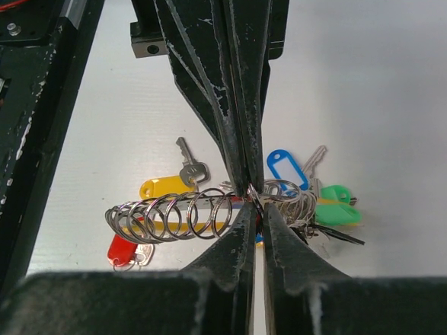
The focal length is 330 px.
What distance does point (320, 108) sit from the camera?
0.983ft

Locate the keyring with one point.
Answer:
[190, 214]

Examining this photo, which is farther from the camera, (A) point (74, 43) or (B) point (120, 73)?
(A) point (74, 43)

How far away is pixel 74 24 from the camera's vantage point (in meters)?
0.42

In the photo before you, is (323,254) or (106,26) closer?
(323,254)

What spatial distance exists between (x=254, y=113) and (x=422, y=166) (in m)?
0.20

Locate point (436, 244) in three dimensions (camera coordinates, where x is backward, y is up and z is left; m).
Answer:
(-0.234, -0.059, -0.165)

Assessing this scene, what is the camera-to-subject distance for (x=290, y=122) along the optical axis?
300mm

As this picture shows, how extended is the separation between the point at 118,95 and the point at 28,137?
9.8 cm

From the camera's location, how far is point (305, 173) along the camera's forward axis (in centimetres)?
27.6

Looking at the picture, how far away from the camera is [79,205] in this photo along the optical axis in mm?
311

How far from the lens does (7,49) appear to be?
403 millimetres

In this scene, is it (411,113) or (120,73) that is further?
(120,73)

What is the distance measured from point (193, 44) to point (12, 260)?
0.30 meters

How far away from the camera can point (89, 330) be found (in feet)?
0.10

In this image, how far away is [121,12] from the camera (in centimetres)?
40.1

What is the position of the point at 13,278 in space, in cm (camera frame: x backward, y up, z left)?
(-31.1, -9.9, 18.5)

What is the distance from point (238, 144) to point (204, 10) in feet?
0.17
